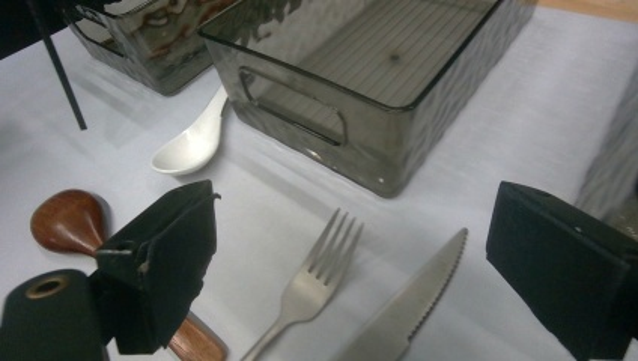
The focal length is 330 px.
[request] how far away is the fork @ column 316, row 277 from the point at column 513, row 164
Measure in centimetres.
[reply] ~14.5 centimetres
[request] What's the depth of the fork @ column 316, row 277 in this frame? Measure in centimetres.
[reply] ~17.8 centimetres
[request] How much distance lies between the point at column 236, row 185 and the point at column 605, row 48, point to point? Measure in centimetres.
[reply] ~31.2 centimetres
[request] How much distance separates the camera from the point at column 513, row 164? Measure in centimetres.
[reply] ~21.0 centimetres
[request] Estimate the distance between the camera and the point at column 342, row 143. Measure in centimetres.
[reply] ~19.1 centimetres
[request] I want to know how far the point at column 342, row 143 is from the point at column 220, row 236. Measure in centimetres.
[reply] ~9.5 centimetres
[request] How far do you reckon the point at column 574, row 97 is from the point at column 390, row 54? Measure in centimetres.
[reply] ~14.3 centimetres
[request] Judging by depth only, is the point at column 574, row 97 nearer to the viewer than the point at column 220, row 236? (yes/no)
[reply] no
